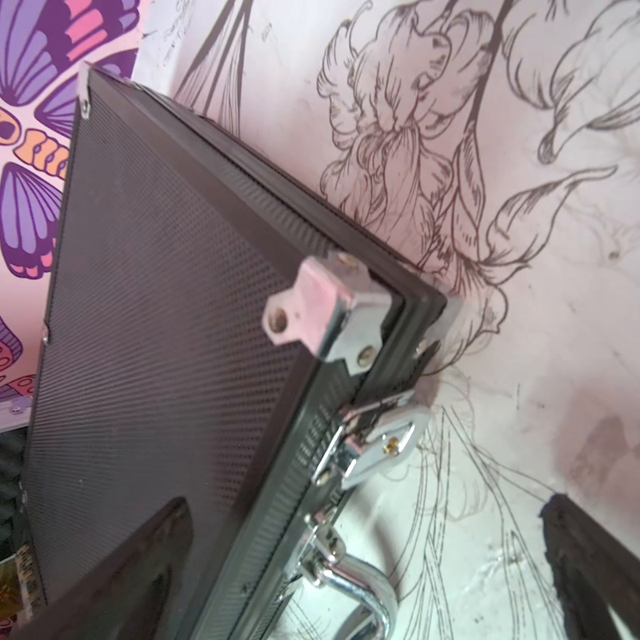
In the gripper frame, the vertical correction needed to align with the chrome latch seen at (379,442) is 0.006 meters up.
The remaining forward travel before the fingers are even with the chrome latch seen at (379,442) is 0.019 meters.
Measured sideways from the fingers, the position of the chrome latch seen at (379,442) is 0.004 meters to the right.
